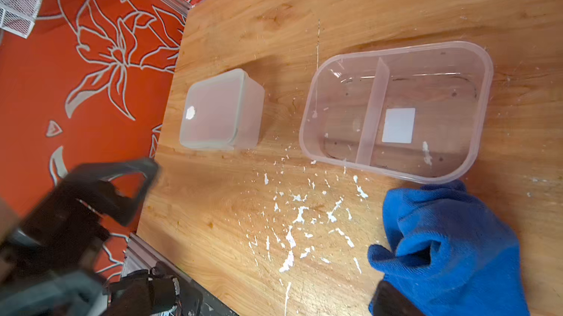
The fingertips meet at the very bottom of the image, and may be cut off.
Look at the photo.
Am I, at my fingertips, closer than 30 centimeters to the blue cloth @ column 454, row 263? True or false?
True

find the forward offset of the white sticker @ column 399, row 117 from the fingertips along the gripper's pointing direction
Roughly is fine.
0.26 meters

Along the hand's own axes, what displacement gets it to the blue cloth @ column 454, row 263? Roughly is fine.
Right 0.15 meters, down 0.07 meters, forward 0.08 meters

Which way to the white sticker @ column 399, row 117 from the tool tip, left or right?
Right

